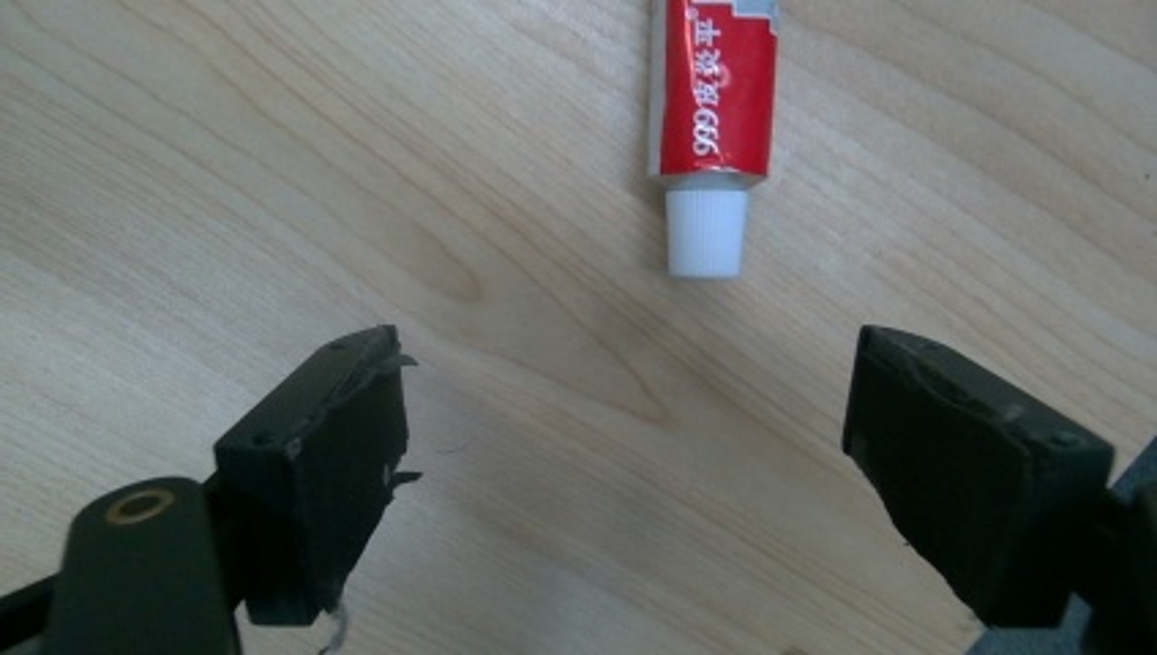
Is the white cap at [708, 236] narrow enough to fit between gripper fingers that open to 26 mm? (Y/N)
Y.
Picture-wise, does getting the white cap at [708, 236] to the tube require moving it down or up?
Up.
